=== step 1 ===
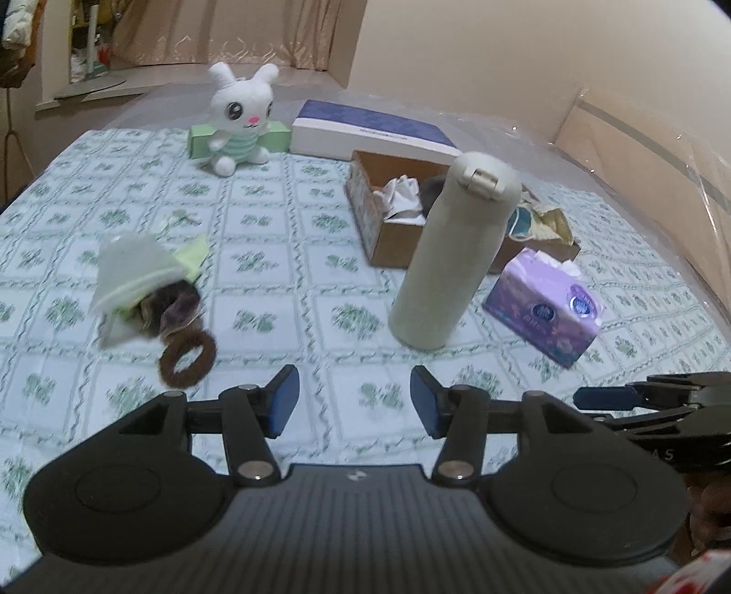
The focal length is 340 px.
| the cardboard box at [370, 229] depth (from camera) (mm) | 402 |
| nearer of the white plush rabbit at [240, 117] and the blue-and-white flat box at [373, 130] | white plush rabbit |
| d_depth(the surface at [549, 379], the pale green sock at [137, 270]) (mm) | 68 |
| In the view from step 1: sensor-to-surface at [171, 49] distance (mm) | 1441 |
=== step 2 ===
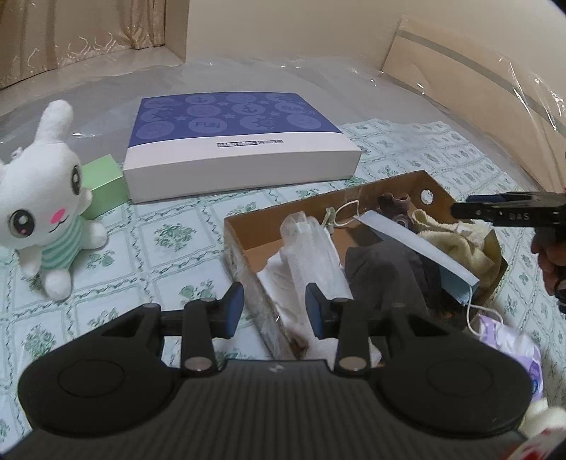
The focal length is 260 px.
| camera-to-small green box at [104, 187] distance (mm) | 288 |
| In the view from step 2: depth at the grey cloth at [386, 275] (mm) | 218 |
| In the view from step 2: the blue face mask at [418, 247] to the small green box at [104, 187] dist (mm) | 385 |
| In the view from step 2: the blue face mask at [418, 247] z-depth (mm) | 258 |
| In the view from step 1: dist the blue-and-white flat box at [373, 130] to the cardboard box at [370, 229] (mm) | 335 |
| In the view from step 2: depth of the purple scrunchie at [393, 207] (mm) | 335 |
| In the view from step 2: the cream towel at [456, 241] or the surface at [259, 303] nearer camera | surface at [259, 303] |
